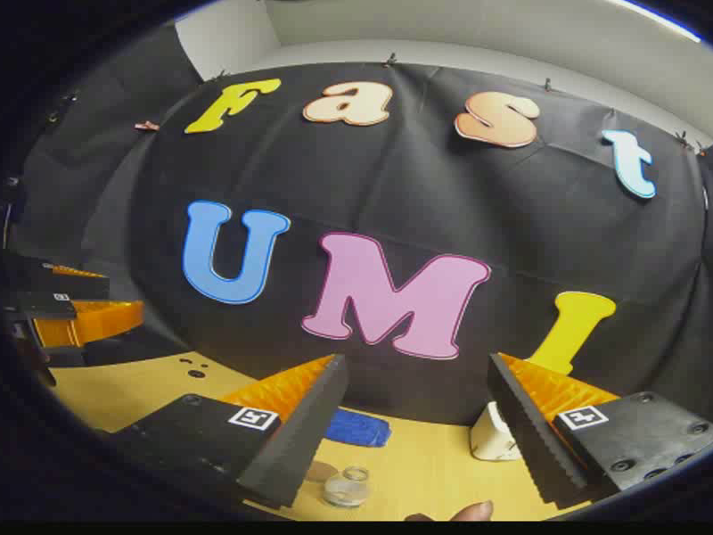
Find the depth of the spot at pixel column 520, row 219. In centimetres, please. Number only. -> 58.9
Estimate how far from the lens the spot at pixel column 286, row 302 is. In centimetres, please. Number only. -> 69.7
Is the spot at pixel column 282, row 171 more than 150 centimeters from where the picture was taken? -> Nope
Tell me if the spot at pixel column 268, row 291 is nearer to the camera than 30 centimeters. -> Nope
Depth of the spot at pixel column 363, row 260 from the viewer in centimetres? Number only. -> 67.5
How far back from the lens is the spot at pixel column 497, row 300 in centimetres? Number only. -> 62.4
